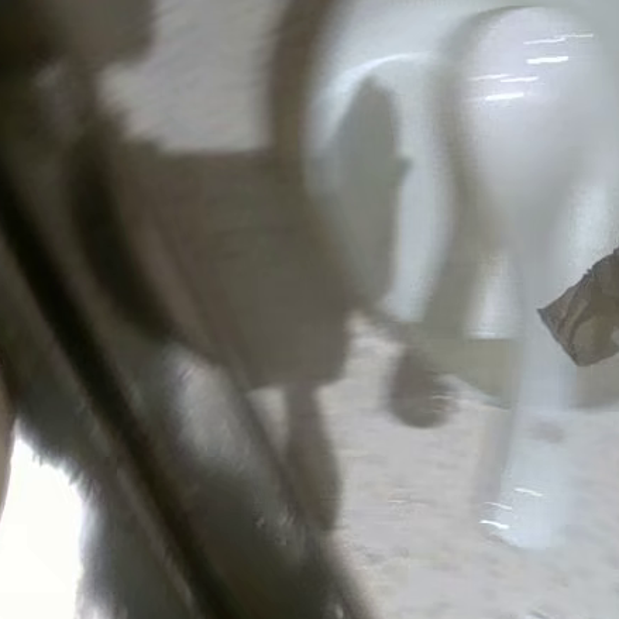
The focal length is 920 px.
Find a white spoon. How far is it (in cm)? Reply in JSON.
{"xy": [529, 75], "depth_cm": 24.7}
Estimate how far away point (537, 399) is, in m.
0.253
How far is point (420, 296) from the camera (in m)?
0.245
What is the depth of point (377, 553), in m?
0.239
